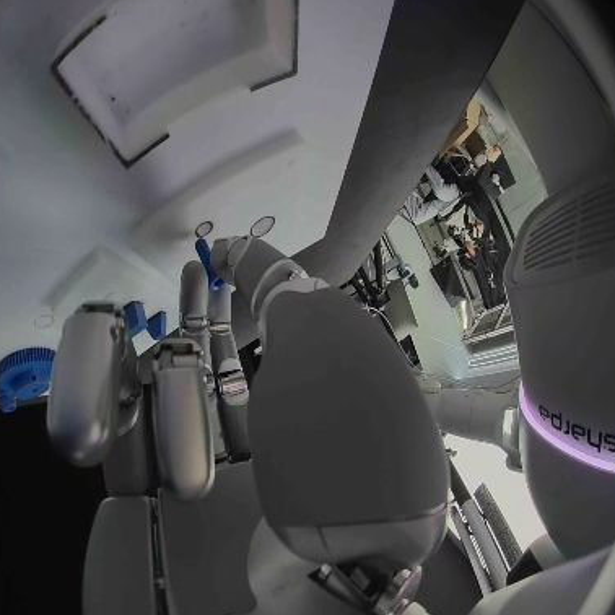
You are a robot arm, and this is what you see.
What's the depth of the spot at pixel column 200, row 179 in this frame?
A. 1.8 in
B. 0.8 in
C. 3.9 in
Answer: C. 3.9 in
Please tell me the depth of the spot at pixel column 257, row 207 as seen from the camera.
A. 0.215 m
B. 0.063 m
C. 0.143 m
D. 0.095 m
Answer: C. 0.143 m
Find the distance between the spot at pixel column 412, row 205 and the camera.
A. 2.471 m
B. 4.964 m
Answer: A. 2.471 m
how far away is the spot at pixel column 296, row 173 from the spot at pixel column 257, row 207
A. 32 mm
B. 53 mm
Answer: A. 32 mm
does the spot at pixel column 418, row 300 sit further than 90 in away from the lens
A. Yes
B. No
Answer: A. Yes
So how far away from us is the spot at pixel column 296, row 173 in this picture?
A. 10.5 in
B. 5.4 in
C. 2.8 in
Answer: B. 5.4 in
